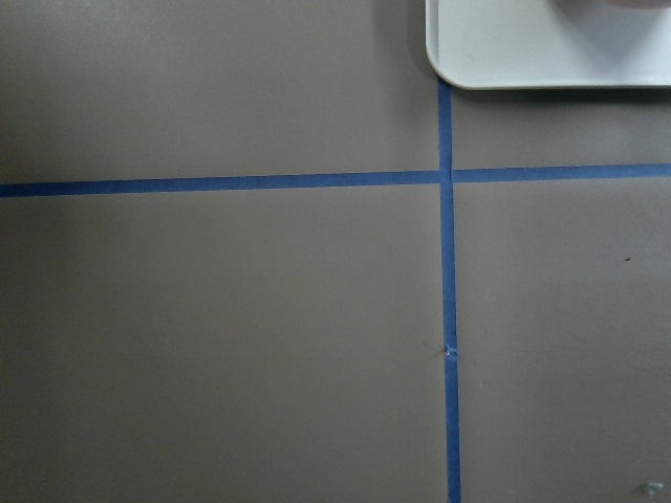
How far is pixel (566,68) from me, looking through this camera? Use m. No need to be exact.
0.36 meters
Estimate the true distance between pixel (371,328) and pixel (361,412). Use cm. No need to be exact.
7 centimeters
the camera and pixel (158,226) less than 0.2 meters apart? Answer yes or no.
No
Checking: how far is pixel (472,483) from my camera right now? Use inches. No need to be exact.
15 inches
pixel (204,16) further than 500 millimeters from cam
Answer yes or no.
No
